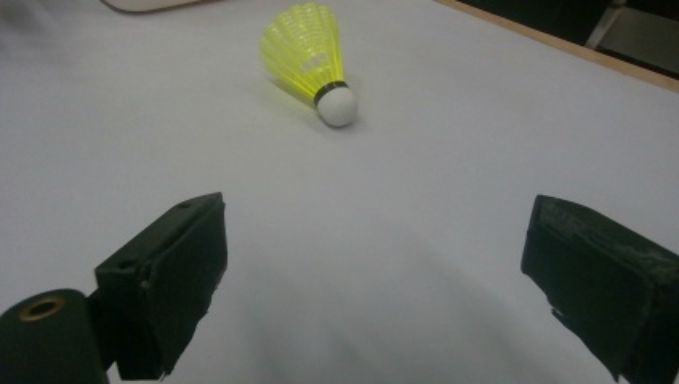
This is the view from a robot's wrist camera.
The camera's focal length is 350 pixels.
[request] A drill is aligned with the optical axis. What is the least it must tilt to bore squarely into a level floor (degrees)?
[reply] 43
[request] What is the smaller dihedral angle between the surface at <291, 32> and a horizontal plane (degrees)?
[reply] 51
